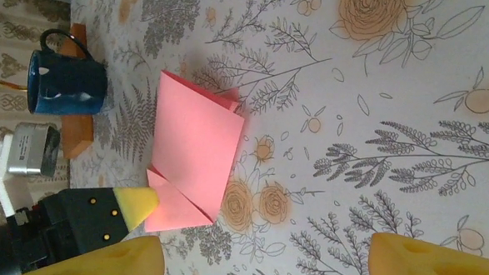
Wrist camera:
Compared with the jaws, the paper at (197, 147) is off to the left.
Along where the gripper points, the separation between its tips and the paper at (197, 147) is 170 mm.
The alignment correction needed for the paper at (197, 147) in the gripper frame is 54 mm left and 60 mm down.
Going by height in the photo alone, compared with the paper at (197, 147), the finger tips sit lower.
